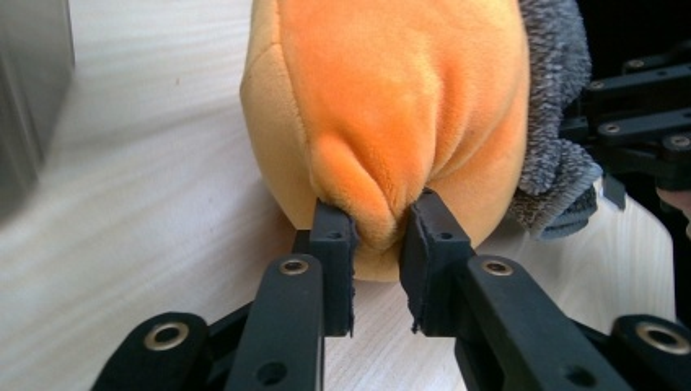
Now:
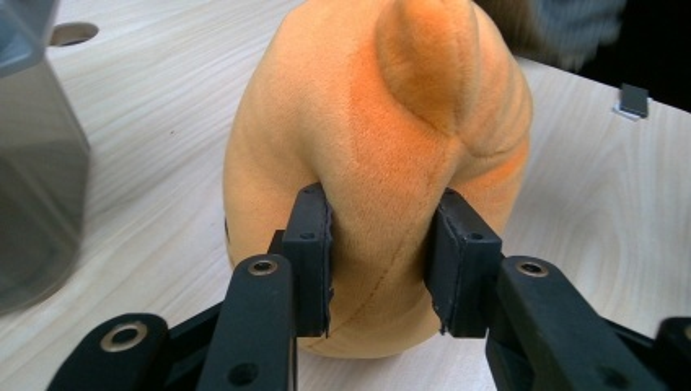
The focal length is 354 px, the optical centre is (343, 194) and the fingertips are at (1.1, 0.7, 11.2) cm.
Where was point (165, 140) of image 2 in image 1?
[168, 88]
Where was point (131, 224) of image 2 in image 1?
[108, 173]
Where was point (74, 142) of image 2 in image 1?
[63, 54]
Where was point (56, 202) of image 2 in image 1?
[31, 125]
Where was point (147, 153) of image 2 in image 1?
[144, 96]
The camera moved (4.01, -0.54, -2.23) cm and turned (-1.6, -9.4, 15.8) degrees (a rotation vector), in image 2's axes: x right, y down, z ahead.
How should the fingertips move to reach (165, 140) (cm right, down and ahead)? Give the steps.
Same point in image 1: (168, 88)
Lens distortion: small
With the camera's turn undone = (168, 88) rotated by (1.6, 9.4, -15.8) degrees = (212, 126)
Parallax in x = 212 - 165 = 47 px
Pixels from centre = 212 - 343 = -131 px
Depth = (focal length * move right - pixels from centre * move ahead) / parallax = (354 * 4.01 - (-131) * (-2.23)) / 47 = (1419.54 - 292.13) / 47 = 1127.41 / 47 = 24.0 cm
Right of the camera = (x - centre x) * depth / focal length = (165 - 343) * 24.0 / 354 = -12.1 cm
Down from the camera = (y - centre y) * depth / focal length = (140 - 194) * 24.0 / 354 = -3.7 cm
Offset = (right, down, depth) - fingertips = (-12.1, -3.7, 24.0) - (1.1, 0.7, 11.2) = (-13.2, -4.4, 12.8) cm
Between the fingers? no
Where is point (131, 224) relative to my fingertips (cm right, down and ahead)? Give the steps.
Same point in image 1: (108, 173)
Lens distortion: small
With the camera's turn undone = (108, 173) rotated by (1.6, 9.4, -15.8) degrees = (185, 217)
Parallax in x = 185 - 131 = 54 px
Pixels from centre = 185 - 343 = -158 px
Depth = (focal length * move right - pixels from centre * move ahead) / parallax = (354 * 4.01 - (-158) * (-2.23)) / 54 = (1419.54 - 352.34) / 54 = 1067.2 / 54 = 19.8 cm
Right of the camera = (x - centre x) * depth / focal length = (131 - 343) * 19.8 / 354 = -11.9 cm
Down from the camera = (y - centre y) * depth / focal length = (224 - 194) * 19.8 / 354 = 1.7 cm
Offset = (right, down, depth) - fingertips = (-11.9, 1.7, 19.8) - (1.1, 0.7, 11.2) = (-13.0, 1.0, 8.6) cm
Between the fingers? no
